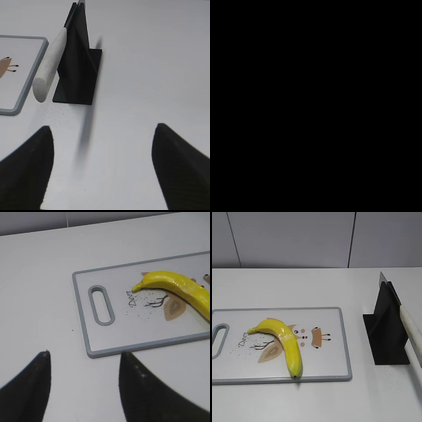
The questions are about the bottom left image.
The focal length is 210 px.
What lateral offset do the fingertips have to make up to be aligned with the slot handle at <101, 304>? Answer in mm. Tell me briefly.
Close to 39mm right.
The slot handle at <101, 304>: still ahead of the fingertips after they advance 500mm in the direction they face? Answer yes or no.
No.
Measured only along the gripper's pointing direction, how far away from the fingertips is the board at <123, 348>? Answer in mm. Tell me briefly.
230mm more.
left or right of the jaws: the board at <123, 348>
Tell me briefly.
Right.
